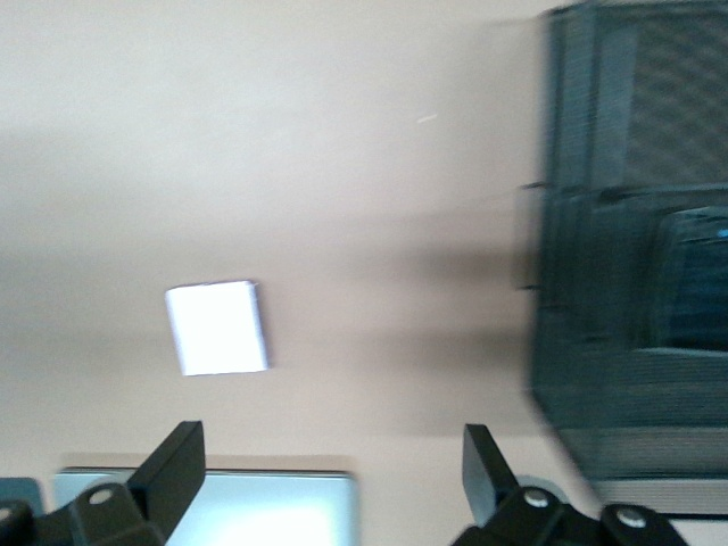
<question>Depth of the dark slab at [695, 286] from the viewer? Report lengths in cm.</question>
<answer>Approx. 25.2 cm.</answer>
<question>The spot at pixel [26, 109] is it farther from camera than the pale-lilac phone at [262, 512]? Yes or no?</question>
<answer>No.</answer>
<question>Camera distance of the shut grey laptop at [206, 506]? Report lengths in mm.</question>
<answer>Approx. 448 mm.</answer>
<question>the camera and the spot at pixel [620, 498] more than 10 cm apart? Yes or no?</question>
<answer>Yes.</answer>
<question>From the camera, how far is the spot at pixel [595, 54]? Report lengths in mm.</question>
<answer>Approx. 348 mm.</answer>
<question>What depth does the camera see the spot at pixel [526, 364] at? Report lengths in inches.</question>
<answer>Approx. 16.0 in.</answer>
